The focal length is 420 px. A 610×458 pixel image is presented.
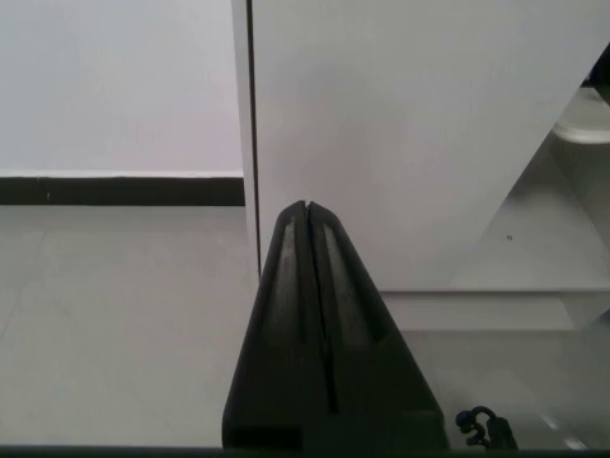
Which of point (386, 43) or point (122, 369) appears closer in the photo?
point (386, 43)

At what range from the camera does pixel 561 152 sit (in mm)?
629

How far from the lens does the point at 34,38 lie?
47.7 cm

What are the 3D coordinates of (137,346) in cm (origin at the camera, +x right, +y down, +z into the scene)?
(-23.9, 16.8, 56.3)

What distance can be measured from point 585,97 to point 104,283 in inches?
25.21

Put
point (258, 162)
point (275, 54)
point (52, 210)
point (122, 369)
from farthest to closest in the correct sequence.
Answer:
point (52, 210)
point (122, 369)
point (258, 162)
point (275, 54)

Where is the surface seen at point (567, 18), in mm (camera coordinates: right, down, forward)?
(156, -126, 257)

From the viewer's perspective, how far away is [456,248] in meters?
0.44

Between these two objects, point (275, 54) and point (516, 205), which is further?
point (516, 205)

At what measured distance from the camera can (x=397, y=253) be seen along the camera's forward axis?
0.44m

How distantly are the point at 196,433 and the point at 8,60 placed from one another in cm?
53.5

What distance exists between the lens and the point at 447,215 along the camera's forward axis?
39.6 cm

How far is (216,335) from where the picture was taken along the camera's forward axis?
58.3 cm

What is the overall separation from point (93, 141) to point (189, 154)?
14.5 centimetres

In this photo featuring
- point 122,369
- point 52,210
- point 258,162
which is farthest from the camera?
point 52,210

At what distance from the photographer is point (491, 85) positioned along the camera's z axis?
0.947ft

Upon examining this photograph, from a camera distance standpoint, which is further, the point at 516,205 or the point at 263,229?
the point at 516,205

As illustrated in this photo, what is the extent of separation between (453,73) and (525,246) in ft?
1.11

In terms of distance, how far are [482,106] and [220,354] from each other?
1.468 feet

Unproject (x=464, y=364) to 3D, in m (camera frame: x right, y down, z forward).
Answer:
(0.223, 0.192, 0.595)

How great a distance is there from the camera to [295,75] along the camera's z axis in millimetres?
271

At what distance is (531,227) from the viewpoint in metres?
0.56

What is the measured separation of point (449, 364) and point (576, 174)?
31.8cm
